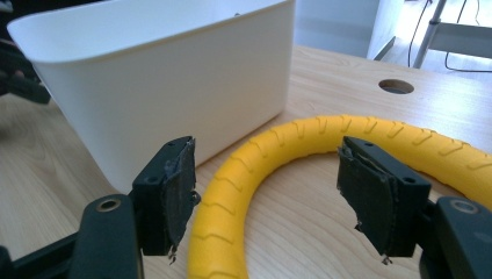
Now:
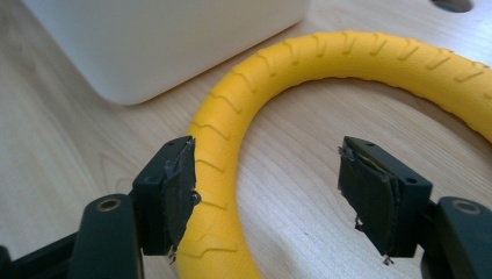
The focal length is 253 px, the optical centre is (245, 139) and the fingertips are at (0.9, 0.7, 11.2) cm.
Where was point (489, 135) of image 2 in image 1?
[456, 186]
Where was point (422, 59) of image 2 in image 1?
[383, 131]
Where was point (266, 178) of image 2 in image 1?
[272, 249]
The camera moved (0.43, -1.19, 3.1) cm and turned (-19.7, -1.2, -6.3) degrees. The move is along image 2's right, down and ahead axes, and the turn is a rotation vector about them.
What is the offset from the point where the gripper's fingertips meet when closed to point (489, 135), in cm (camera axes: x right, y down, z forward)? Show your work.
Match in image 1: (456, 186)
Lens distortion: small
Corrected for the turn = (456, 186) rotated by (19.7, 1.2, 6.3) degrees = (459, 122)
Parallax in x = 459 - 489 = -30 px
Pixels from centre = 459 - 245 = 214 px
Depth = (focal length * move right - pixels from centre * move ahead) / parallax = (253 * 0.43 - 214 * 3.1) / (-30) = (108.79 - 663.4) / (-30) = -554.61 / (-30) = 18.5 cm
Right of the camera ≈ 18.0 cm
Down from the camera ≈ -0.3 cm
Offset = (right, down, depth) - fingertips = (18.0, -0.3, 18.5) - (0.9, 0.7, 11.2) = (17.1, -1.0, 7.3) cm
If I closed now, would that point be between the fingertips? no
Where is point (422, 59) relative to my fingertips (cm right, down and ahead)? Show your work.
Match in image 1: (383, 131)
Lens distortion: small
Corrected for the turn = (383, 131) rotated by (19.7, 1.2, 6.3) degrees = (404, 56)
Parallax in x = 404 - 422 = -18 px
Pixels from centre = 404 - 245 = 159 px
Depth = (focal length * move right - pixels from centre * move ahead) / parallax = (253 * 0.43 - 159 * 3.1) / (-18) = (108.79 - 492.9) / (-18) = -384.11 / (-18) = 21.3 cm
Right of the camera ≈ 15.1 cm
Down from the camera ≈ -6.7 cm
Offset = (right, down, depth) - fingertips = (15.1, -6.7, 21.3) - (0.9, 0.7, 11.2) = (14.2, -7.4, 10.1) cm
If I closed now, would that point be between the fingertips? no
